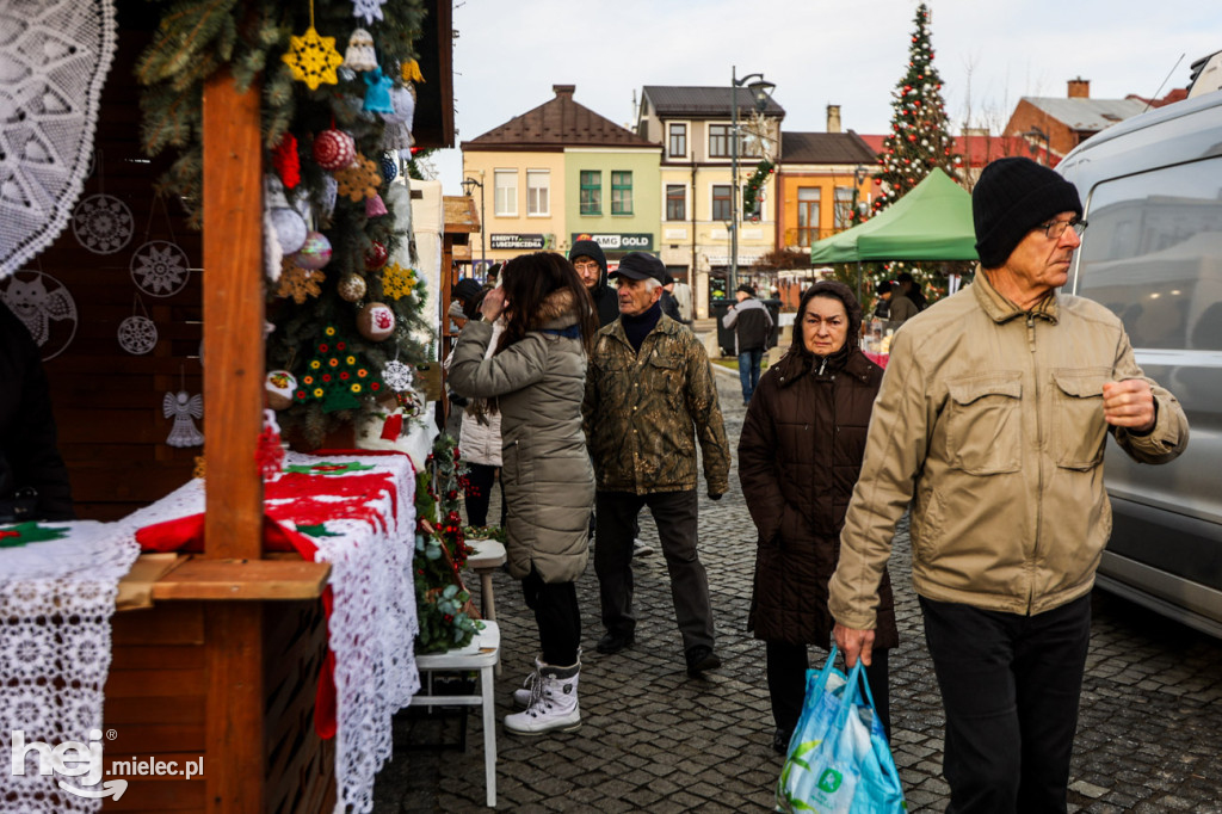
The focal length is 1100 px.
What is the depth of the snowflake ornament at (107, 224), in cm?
456.6
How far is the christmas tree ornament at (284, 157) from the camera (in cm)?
260.9
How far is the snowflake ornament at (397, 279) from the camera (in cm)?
380.9
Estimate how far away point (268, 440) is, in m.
2.48
